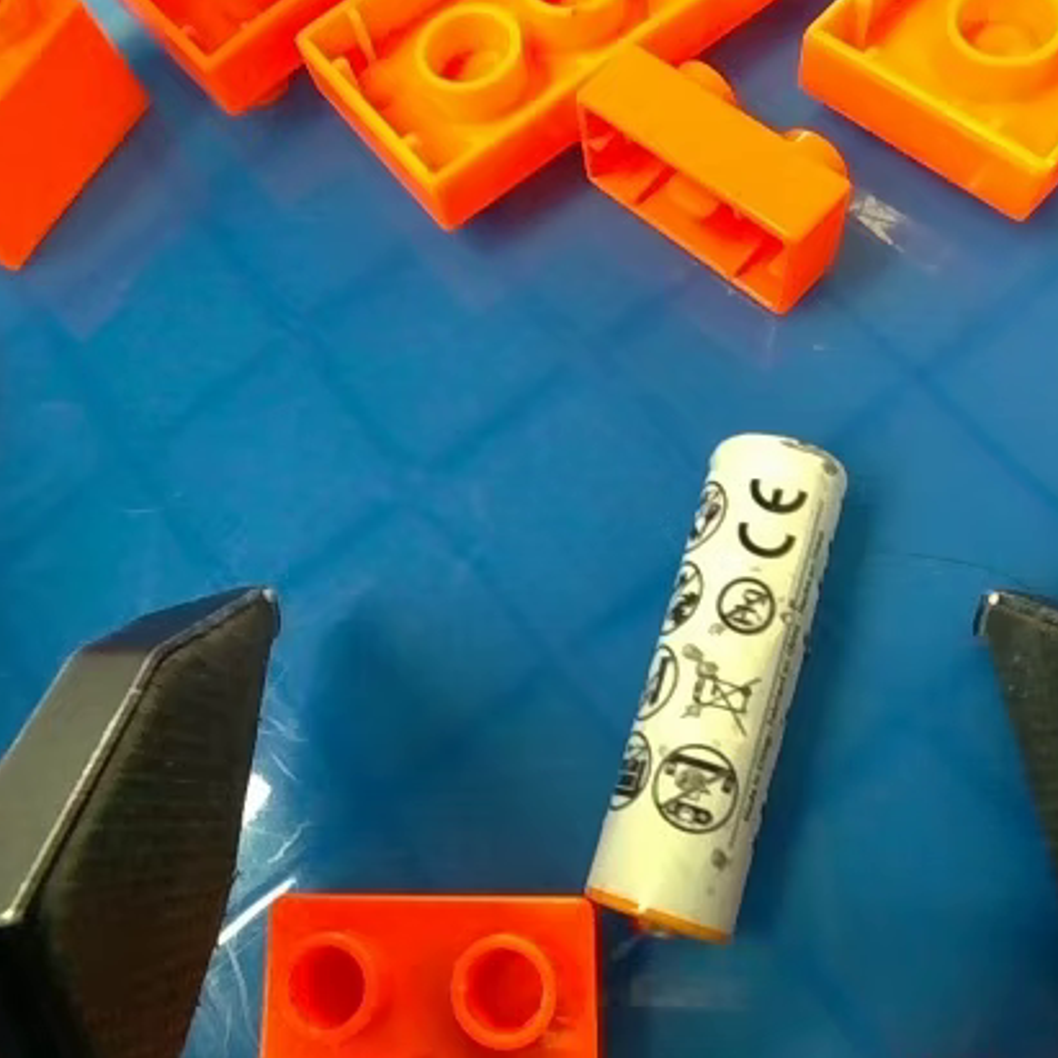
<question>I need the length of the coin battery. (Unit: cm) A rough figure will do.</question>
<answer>There isn't a coin battery in this view.</answer>
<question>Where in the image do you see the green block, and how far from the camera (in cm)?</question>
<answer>This photo doesn't show any green block.</answer>
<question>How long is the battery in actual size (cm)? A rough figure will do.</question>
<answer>Around 5 cm long.</answer>
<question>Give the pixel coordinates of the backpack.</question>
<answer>This image doesn't seem to have a backpack in it.</answer>
